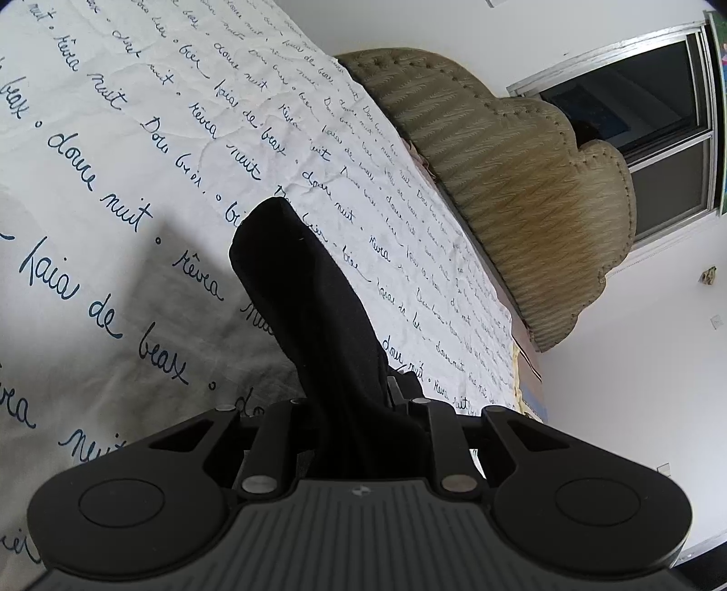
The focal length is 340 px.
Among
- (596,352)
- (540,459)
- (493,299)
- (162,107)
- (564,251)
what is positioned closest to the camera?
(540,459)

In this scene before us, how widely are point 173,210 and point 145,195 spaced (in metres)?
0.023

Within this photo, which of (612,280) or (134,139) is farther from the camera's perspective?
(612,280)

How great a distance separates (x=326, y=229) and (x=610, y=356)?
2268 millimetres

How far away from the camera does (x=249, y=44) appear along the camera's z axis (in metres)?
0.326

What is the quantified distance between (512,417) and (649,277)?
2221 mm

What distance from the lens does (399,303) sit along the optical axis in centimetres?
42.0

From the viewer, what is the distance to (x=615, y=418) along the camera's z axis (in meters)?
1.597

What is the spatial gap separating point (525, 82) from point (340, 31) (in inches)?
23.79

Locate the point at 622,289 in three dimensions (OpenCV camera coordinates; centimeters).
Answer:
(155.9, -8.3, 158.7)

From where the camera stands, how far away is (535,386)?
143.7 cm

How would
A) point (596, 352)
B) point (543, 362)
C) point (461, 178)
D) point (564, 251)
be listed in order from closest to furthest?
point (461, 178) → point (564, 251) → point (596, 352) → point (543, 362)

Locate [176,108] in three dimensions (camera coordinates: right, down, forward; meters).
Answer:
(-0.147, -0.156, 0.210)

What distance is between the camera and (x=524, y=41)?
28.55 inches

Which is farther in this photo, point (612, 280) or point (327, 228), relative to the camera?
point (612, 280)

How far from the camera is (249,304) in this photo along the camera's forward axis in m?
0.227

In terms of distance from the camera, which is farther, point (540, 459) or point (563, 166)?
point (563, 166)

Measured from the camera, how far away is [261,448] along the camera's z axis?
0.244ft

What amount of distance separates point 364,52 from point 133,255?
929 millimetres

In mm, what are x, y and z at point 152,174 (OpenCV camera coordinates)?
(-137, -85, 183)

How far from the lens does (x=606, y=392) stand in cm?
171.2

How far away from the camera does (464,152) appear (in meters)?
1.029

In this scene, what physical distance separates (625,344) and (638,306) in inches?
10.69
